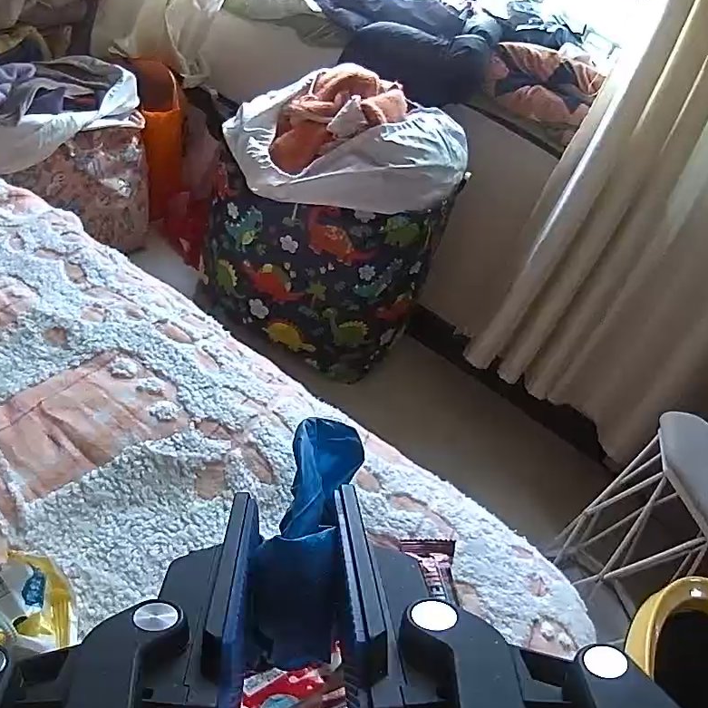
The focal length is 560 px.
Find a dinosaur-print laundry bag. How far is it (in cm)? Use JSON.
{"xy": [330, 278], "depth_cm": 110.2}
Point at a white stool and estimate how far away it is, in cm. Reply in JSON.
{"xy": [687, 462], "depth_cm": 69.1}
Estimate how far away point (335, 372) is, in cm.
125.8
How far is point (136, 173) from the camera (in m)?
1.290
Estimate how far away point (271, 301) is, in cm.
119.2
